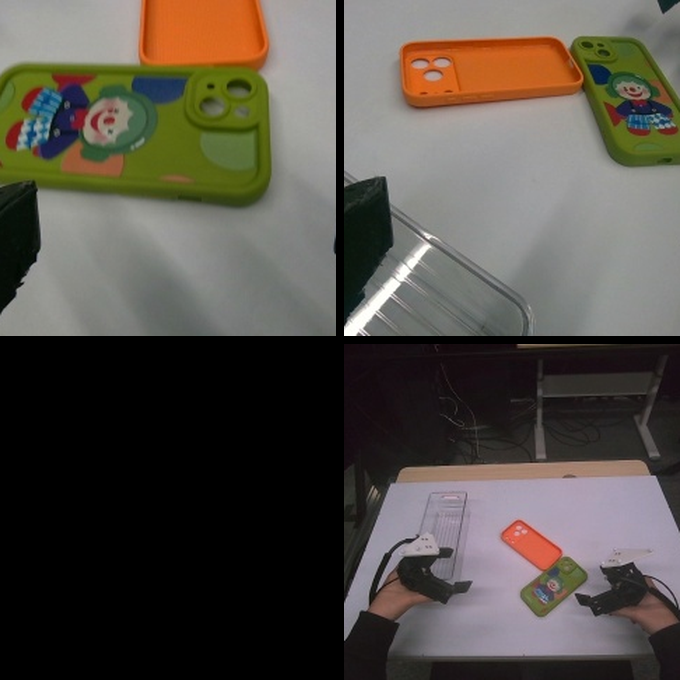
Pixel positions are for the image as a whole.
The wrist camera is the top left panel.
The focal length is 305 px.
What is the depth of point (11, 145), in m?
0.153
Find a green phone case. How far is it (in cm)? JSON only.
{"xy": [128, 129], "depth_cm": 15.0}
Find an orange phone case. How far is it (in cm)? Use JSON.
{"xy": [203, 31], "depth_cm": 19.3}
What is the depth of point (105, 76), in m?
0.170
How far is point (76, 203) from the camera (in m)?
0.146
